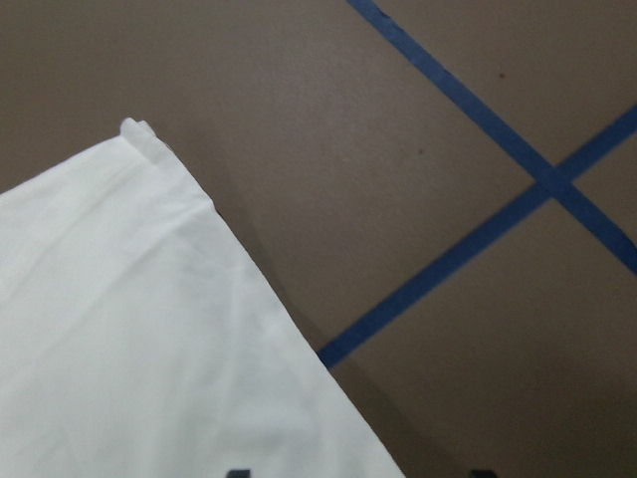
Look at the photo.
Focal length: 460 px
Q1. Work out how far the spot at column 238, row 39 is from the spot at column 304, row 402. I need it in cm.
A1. around 21.0 cm

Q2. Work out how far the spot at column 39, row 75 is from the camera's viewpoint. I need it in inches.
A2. around 12.3 in

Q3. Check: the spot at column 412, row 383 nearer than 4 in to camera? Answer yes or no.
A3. no

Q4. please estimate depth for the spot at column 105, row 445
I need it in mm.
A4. around 221 mm

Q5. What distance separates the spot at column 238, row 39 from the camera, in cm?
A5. around 27.7 cm

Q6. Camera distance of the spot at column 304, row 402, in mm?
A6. around 208 mm

